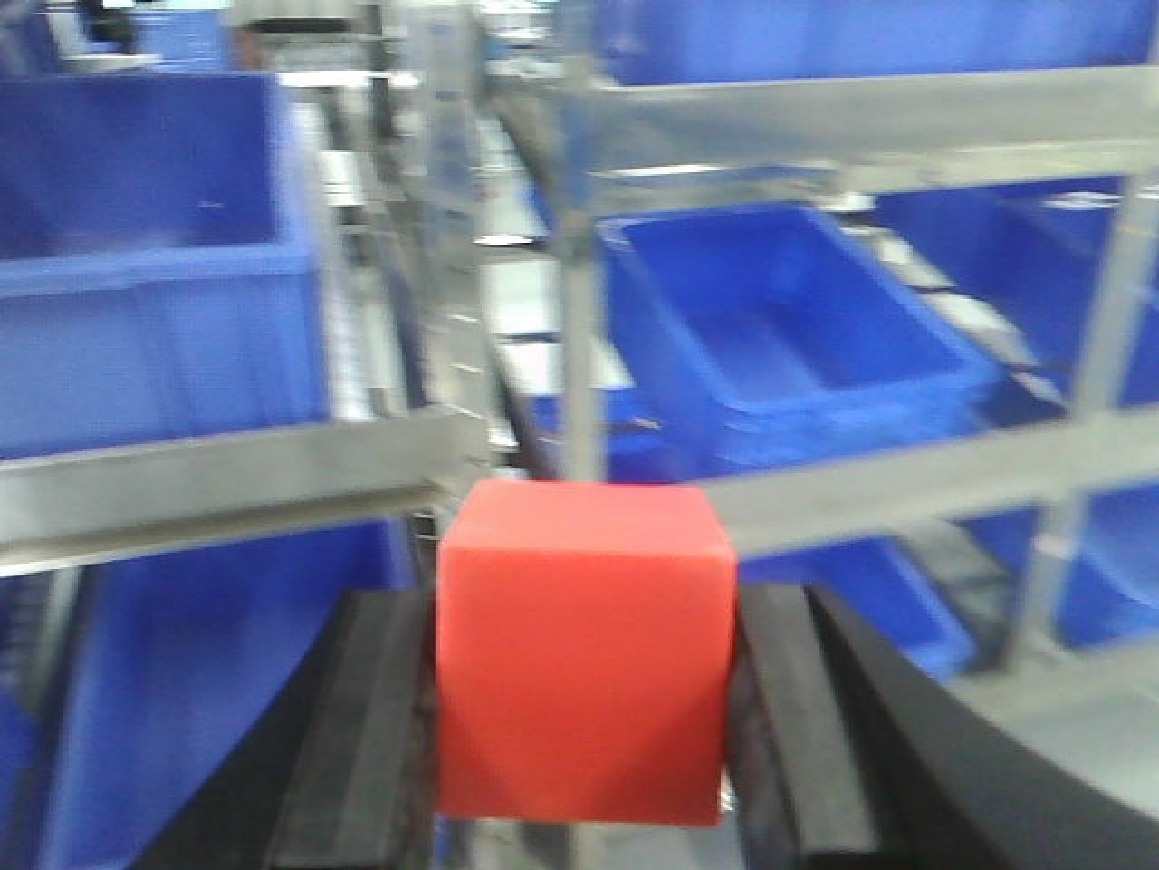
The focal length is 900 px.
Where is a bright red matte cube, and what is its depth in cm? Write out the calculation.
Position in the image: (584, 637)
Edge pixels: (577, 821), (590, 482)
Size in pixels = √((590 - 577)² + (821 - 482)²) = 339 px
Real size ≈ 4.0 cm
Distance from the camera = focal length × real size / size in pixels = 900 × 4.0 / 339 = 10.6 cm
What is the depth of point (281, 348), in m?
0.670
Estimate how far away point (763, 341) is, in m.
1.350
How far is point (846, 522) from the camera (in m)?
1.010
